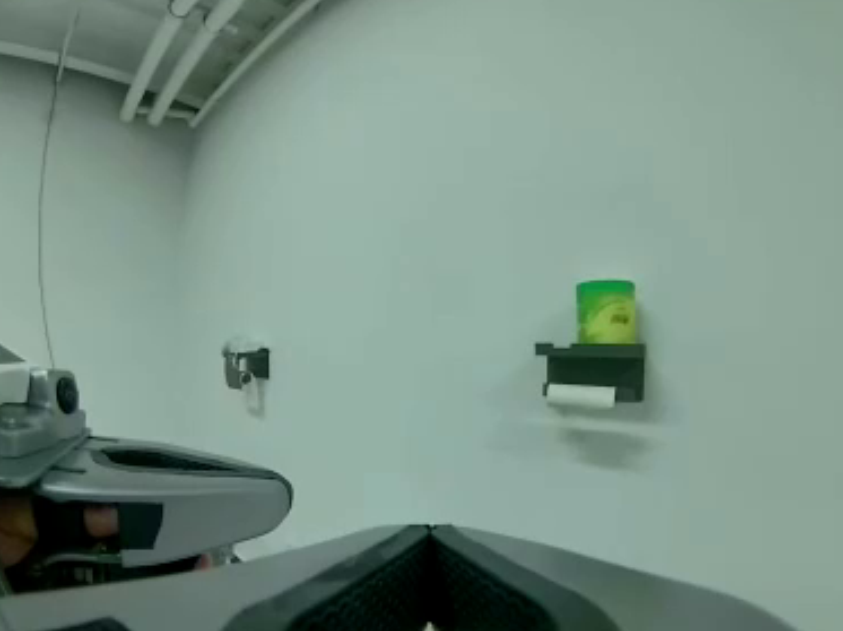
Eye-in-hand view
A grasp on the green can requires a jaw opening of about 9 cm.
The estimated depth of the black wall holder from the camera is 51 cm.
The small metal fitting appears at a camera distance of 115 cm.
